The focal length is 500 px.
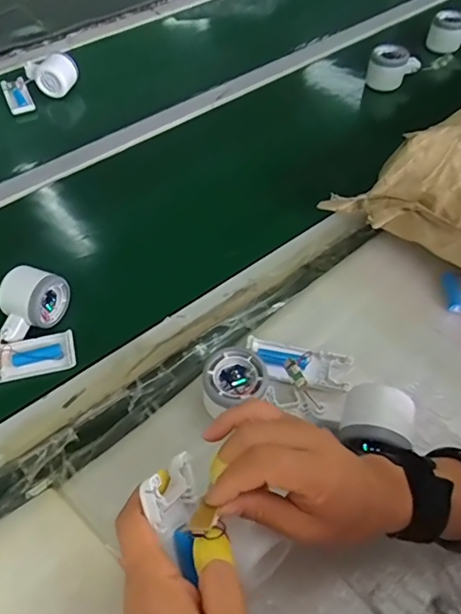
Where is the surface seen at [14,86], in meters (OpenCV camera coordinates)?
(-0.371, -0.379, 0.830)

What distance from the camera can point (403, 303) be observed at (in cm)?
55.9

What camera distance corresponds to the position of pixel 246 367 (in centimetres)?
45.3

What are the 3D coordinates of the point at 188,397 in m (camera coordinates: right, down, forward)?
(-0.040, 0.087, 0.476)

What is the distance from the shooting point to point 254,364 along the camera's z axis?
0.455 meters

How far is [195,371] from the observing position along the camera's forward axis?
50.5 centimetres

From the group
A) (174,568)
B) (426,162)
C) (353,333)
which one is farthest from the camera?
(353,333)

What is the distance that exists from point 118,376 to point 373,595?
291 millimetres

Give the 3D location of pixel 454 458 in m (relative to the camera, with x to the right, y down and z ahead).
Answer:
(0.164, 0.111, 0.378)

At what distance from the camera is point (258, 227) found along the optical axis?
1.026 meters

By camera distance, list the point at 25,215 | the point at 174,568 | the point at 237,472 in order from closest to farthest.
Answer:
the point at 174,568 < the point at 237,472 < the point at 25,215

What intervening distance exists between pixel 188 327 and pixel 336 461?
0.879 ft

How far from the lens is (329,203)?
545mm

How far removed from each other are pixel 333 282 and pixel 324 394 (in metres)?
0.145

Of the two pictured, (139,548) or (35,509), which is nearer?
(139,548)

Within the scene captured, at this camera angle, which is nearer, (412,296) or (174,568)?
(174,568)

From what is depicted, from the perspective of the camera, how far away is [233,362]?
1.495ft

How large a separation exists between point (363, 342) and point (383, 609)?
0.811 ft

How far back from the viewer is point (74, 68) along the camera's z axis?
0.809 meters

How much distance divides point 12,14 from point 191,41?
0.378 metres

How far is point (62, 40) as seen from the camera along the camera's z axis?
945mm

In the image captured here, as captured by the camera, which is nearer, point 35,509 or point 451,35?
point 35,509

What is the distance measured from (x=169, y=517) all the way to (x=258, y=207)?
2.527 feet
